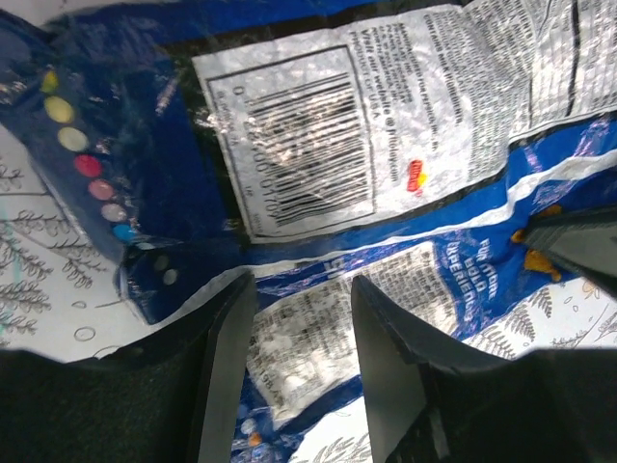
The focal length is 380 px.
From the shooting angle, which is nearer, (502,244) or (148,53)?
(148,53)

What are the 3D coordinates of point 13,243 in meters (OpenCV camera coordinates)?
(-0.094, 0.002, 0.118)

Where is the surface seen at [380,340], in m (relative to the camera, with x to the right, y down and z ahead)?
(0.017, 0.026, 0.094)

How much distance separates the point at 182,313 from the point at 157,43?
83mm

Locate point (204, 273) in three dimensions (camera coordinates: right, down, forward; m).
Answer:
(-0.036, 0.012, 0.127)

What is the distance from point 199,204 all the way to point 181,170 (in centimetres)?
1.1

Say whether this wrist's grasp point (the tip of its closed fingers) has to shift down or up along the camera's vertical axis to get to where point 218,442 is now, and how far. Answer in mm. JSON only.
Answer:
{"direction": "down", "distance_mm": 34}

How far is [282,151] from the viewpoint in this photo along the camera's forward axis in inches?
4.19

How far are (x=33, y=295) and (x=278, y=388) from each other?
0.10 meters

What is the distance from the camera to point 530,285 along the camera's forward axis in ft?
0.67

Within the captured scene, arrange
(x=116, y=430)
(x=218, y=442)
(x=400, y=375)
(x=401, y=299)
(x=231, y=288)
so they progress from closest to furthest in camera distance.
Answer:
(x=116, y=430), (x=400, y=375), (x=218, y=442), (x=231, y=288), (x=401, y=299)

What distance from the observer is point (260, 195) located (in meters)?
0.11

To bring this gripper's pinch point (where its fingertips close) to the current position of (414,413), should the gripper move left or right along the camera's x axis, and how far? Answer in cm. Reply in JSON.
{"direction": "right", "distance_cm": 2.2}

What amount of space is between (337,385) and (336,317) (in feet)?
0.11

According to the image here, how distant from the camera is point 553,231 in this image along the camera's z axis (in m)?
0.18

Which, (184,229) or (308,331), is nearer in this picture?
(184,229)

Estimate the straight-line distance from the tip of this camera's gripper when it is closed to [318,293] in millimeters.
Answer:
10

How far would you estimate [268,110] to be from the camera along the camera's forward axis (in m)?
0.10

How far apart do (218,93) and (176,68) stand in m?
0.01

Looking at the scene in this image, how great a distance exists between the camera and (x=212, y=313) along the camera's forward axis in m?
0.10

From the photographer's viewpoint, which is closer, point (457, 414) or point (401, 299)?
point (457, 414)

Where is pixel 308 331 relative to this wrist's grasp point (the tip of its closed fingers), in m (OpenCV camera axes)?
(0.003, 0.021, 0.008)

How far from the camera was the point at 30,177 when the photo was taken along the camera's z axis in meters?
0.11

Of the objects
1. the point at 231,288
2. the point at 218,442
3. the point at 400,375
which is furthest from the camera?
the point at 231,288

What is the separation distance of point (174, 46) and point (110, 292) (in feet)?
0.29

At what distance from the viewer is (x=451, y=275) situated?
175 mm

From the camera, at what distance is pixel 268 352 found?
0.15m
